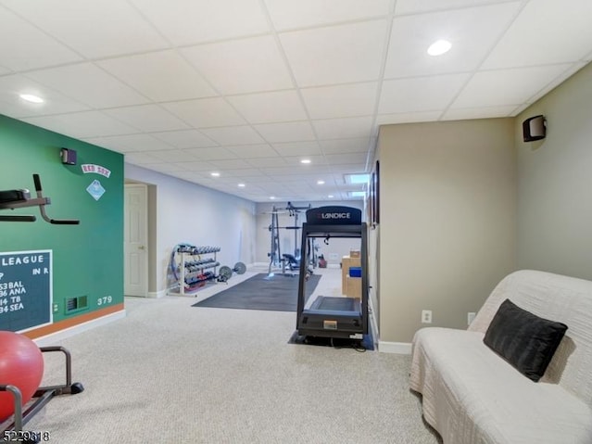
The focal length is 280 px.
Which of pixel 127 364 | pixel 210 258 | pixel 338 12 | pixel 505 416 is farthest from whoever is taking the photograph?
pixel 210 258

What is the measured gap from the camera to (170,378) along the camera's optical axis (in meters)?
2.44

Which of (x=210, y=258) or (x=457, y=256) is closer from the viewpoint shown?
(x=457, y=256)

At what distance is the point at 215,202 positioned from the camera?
7.57 m

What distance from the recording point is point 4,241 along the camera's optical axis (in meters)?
2.82

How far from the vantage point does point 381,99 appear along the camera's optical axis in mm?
2440

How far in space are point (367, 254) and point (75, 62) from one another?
3.06 m

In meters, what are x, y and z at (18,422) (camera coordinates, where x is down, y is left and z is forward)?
(1.08, 1.50, 1.54)

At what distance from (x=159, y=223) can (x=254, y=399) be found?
420 centimetres

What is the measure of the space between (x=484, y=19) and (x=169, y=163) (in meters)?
4.42

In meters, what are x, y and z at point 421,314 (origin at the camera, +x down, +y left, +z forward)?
(0.95, -1.30, 2.93)

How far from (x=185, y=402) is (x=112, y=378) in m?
0.83

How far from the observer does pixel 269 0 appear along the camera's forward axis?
1.39 meters

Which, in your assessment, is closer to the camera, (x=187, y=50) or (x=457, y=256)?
(x=187, y=50)

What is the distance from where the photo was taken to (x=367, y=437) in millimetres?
1748

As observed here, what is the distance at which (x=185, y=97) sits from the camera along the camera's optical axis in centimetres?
242

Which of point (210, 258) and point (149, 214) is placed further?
point (210, 258)

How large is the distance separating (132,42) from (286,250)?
879 centimetres

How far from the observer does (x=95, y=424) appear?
186 cm

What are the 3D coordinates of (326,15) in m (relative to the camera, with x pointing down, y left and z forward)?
(-1.08, -0.16, 1.48)

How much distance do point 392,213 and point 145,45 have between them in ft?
8.23

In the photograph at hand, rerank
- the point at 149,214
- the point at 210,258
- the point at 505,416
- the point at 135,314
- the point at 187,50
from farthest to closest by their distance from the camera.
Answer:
the point at 210,258
the point at 149,214
the point at 135,314
the point at 187,50
the point at 505,416

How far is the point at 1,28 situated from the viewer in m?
1.59
